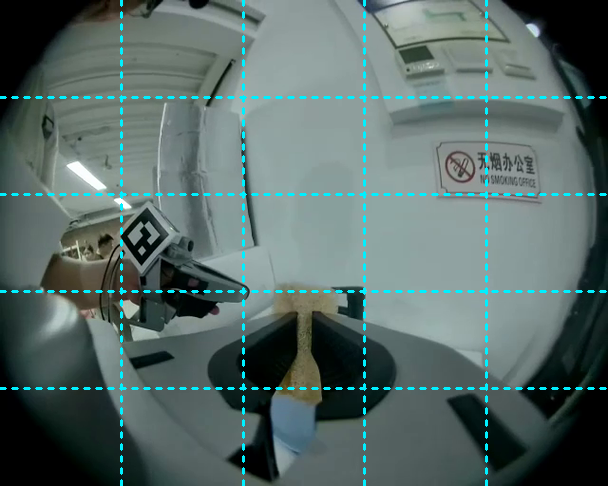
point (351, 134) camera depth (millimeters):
304
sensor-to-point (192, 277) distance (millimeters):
147
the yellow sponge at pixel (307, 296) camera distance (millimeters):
120
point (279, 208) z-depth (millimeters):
527
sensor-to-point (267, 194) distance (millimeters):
555
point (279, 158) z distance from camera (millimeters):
475
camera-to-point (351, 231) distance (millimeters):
368
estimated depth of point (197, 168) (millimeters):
445
